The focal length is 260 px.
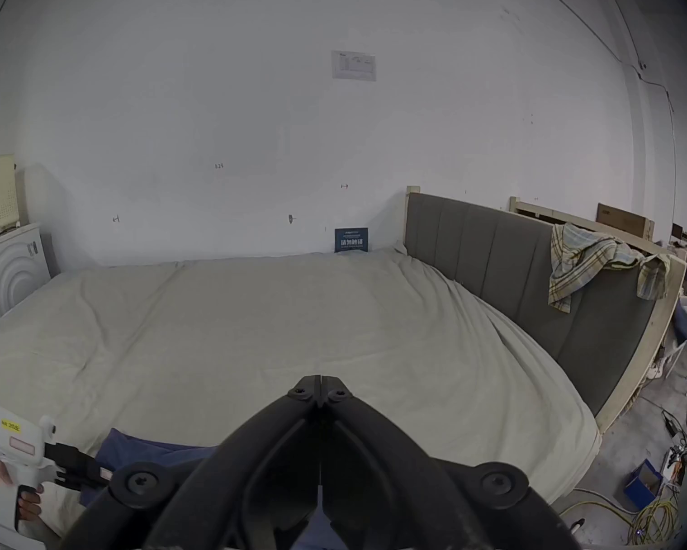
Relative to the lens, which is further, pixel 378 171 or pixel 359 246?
pixel 359 246

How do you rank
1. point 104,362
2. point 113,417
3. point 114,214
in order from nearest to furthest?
point 113,417 < point 104,362 < point 114,214

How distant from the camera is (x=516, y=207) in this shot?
1433mm

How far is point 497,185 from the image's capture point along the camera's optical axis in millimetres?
1413

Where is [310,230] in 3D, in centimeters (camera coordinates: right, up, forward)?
(-16.7, 22.2, 126.9)

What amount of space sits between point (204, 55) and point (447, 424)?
163.3 centimetres

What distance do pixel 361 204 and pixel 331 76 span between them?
675 millimetres

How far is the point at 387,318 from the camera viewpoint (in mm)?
689

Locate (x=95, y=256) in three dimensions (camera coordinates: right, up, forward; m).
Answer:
(-1.436, 0.103, 1.017)

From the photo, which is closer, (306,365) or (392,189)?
(306,365)

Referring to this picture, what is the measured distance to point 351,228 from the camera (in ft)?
4.307

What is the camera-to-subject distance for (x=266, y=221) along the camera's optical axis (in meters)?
1.204

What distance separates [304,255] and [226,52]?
3.656 ft

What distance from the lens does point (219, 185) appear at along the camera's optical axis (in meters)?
1.086

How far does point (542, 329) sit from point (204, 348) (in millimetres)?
800

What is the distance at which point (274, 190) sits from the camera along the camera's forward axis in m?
1.160

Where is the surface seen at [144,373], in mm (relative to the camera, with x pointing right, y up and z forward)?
(-431, -222, 423)

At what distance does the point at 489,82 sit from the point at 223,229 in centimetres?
181.9

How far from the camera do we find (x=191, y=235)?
3.727 ft

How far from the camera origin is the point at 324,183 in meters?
1.200

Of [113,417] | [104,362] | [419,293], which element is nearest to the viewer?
[113,417]

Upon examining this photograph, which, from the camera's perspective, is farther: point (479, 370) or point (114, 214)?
point (114, 214)

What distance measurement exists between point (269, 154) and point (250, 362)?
96.7 cm
